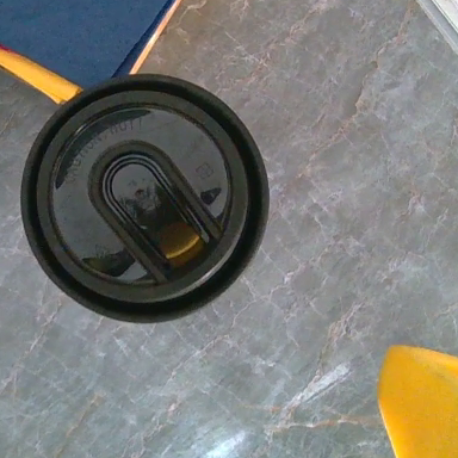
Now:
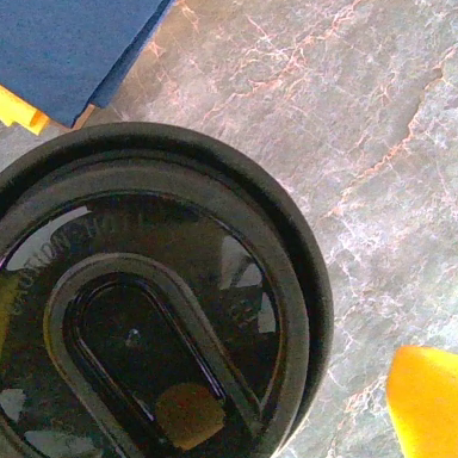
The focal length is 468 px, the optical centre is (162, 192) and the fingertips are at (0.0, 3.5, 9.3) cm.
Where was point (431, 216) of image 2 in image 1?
[380, 173]
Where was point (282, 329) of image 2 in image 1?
[230, 183]
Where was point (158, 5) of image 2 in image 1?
[155, 16]
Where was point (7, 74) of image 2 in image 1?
[58, 65]
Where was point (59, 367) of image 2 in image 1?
[101, 209]
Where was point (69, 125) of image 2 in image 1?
[99, 85]
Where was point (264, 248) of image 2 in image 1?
[216, 133]
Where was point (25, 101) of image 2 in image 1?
[70, 82]
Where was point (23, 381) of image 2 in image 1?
[79, 224]
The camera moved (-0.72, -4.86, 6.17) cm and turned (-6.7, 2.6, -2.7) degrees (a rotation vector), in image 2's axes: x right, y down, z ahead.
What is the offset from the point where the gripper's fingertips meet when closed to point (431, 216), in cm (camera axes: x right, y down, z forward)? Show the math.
In image 1: (380, 173)
Lens distortion: small
Without the rotation = (380, 173) rotated by (6.7, -2.6, 2.7) degrees = (359, 128)
Parallax in y = 128 - 216 = -88 px
Pixels from centre = 128 - 192 = -64 px
Depth = (focal length * move down - pixels from centre * move ahead) / parallax = (468 * (-4.86) - (-64) * 6.17) / (-88) = (-2274.48 - (-394.88)) / (-88) = -1879.6 / (-88) = 21.4 cm
Right of the camera = (x - centre x) * depth / focal length = (431 - 162) * 21.4 / 468 = 12.3 cm
Down from the camera = (y - centre y) * depth / focal length = (216 - 192) * 21.4 / 468 = 1.1 cm
Offset = (right, down, depth) - fingertips = (12.3, 1.1, 21.4) - (0.0, 3.5, 9.3) = (12.3, -2.4, 12.1) cm
Would closing now pinch that exact spot? no
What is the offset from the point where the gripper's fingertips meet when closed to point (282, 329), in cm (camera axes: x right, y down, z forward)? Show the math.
In image 1: (230, 183)
Lens distortion: small
Without the rotation = (230, 183) rotated by (6.7, -2.6, 2.7) degrees = (211, 131)
Parallax in y = 131 - 329 = -198 px
Pixels from centre = 131 - 192 = -61 px
Depth = (focal length * move down - pixels from centre * move ahead) / parallax = (468 * (-4.86) - (-61) * 6.17) / (-198) = (-2274.48 - (-376.37)) / (-198) = -1898.11 / (-198) = 9.6 cm
Right of the camera = (x - centre x) * depth / focal length = (282 - 162) * 9.6 / 468 = 2.5 cm
Down from the camera = (y - centre y) * depth / focal length = (329 - 192) * 9.6 / 468 = 2.8 cm
Offset = (right, down, depth) - fingertips = (2.5, 2.8, 9.6) - (0.0, 3.5, 9.3) = (2.5, -0.7, 0.3) cm
Would closing now pinch that exact spot? maybe
